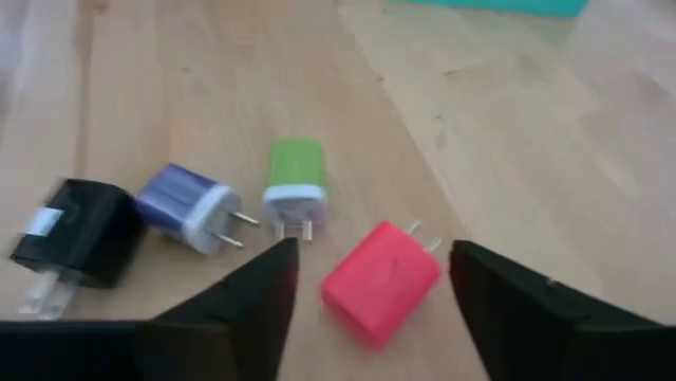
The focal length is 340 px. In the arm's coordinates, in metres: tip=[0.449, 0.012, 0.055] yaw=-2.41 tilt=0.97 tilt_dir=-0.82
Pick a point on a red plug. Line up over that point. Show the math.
Red plug: pixel (380, 283)
Where the gripper would land: (370, 275)
Gap right in the image: about 0.004 m
Gap up in the image: about -0.003 m
Image right, in the arm's axes = (cos(yaw), sin(yaw)) = (cos(-2.41), sin(-2.41)) = (-0.744, -0.668)
Image up, in the arm's axes = (-sin(yaw), cos(yaw)) = (0.668, -0.744)
Move = gap right * image right + gap up * image up = 0.004 * (-0.744, -0.668) + (-0.003) * (0.668, -0.744) = (-0.005, 0.000) m
Target = tip + move = (0.449, 0.012) + (-0.005, 0.000) = (0.444, 0.012) m
Distance to move = sqrt((-0.005)^2 + 0.000^2) = 0.005 m
Lined up before moving (within 0.02 m)? 0.005 < 0.02, so yes
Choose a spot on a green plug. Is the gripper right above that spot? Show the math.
Green plug: pixel (294, 180)
Where the gripper would land: (370, 275)
Gap right in the image: about -0.031 m
Gap up in the image: about 0.044 m
Image right, in the arm's axes = (cos(yaw), sin(yaw)) = (cos(-2.41), sin(-2.41)) = (-0.744, -0.668)
Image up, in the arm's axes = (-sin(yaw), cos(yaw)) = (0.668, -0.744)
Move = gap right * image right + gap up * image up = -0.031 * (-0.744, -0.668) + 0.044 * (0.668, -0.744) = (0.052, -0.012) m
Target = tip + move = (0.449, 0.012) + (0.052, -0.012) = (0.501, 0.000) m
Distance to move = sqrt(0.052^2 + (-0.012)^2) = 0.053 m
Lined up (within 0.02 m)? 0.053 >= 0.02, so no
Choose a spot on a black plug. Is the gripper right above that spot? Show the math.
Black plug: pixel (77, 235)
Where the gripper would land: (370, 275)
Gap right in the image: about -0.116 m
Gap up in the image: about 0.016 m
Image right, in the arm's axes = (cos(yaw), sin(yaw)) = (cos(-2.41), sin(-2.41)) = (-0.744, -0.668)
Image up, in the arm's axes = (-sin(yaw), cos(yaw)) = (0.668, -0.744)
Move = gap right * image right + gap up * image up = -0.116 * (-0.744, -0.668) + 0.016 * (0.668, -0.744) = (0.097, 0.066) m
Target = tip + move = (0.449, 0.012) + (0.097, 0.066) = (0.546, 0.078) m
Distance to move = sqrt(0.097^2 + 0.066^2) = 0.117 m
Lined up (within 0.02 m)? 0.117 >= 0.02, so no
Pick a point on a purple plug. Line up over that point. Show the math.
Purple plug: pixel (188, 206)
Where the gripper would land: (370, 275)
Gap right in the image: about -0.076 m
Gap up in the image: about 0.031 m
Image right, in the arm's axes = (cos(yaw), sin(yaw)) = (cos(-2.41), sin(-2.41)) = (-0.744, -0.668)
Image up, in the arm's axes = (-sin(yaw), cos(yaw)) = (0.668, -0.744)
Move = gap right * image right + gap up * image up = -0.076 * (-0.744, -0.668) + 0.031 * (0.668, -0.744) = (0.077, 0.028) m
Target = tip + move = (0.449, 0.012) + (0.077, 0.028) = (0.526, 0.040) m
Distance to move = sqrt(0.077^2 + 0.028^2) = 0.082 m
Lined up before moving (within 0.02 m)? 0.082 >= 0.02, so no
